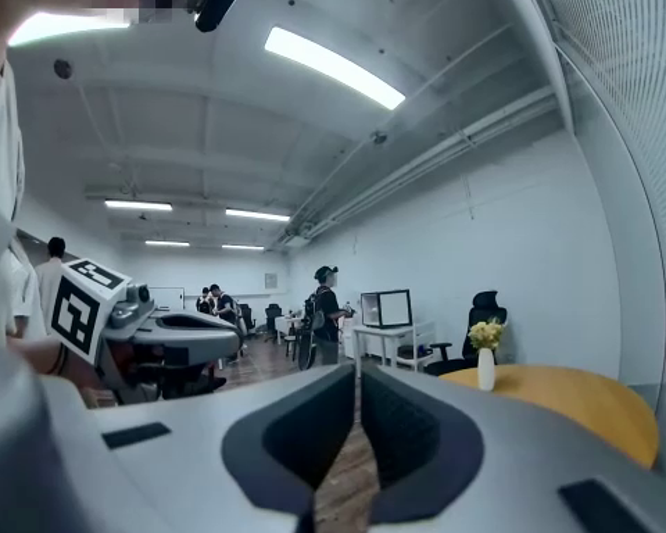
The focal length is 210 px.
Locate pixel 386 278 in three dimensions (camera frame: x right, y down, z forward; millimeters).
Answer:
(893, 200, 3423)

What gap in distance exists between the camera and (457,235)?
232.0 cm

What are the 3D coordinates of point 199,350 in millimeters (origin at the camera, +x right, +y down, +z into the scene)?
(-124, 77, 173)

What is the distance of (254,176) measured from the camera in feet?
12.64

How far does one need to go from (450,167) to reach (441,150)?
582mm

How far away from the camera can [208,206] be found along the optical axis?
4457mm

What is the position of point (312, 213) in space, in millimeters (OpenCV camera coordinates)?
(-500, -1296, 5017)

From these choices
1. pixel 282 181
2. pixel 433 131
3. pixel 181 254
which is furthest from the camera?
pixel 181 254

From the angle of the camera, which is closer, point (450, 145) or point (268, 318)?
point (450, 145)

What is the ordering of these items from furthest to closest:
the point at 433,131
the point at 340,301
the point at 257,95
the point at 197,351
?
the point at 340,301 > the point at 433,131 > the point at 257,95 > the point at 197,351

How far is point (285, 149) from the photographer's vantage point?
3.22 meters

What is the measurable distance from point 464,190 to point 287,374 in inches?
148.84

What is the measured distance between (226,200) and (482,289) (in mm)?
5212

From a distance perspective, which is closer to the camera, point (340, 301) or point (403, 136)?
point (403, 136)

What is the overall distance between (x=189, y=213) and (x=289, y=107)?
3964mm

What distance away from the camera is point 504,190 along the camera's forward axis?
5.820 feet

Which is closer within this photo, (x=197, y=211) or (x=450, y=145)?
(x=450, y=145)

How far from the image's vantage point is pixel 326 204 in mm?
4807

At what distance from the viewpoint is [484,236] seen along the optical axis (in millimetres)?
2004

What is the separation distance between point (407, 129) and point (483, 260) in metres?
1.90

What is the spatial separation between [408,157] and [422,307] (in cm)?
228.2

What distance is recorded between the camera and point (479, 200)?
6.733 feet

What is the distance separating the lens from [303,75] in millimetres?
1915
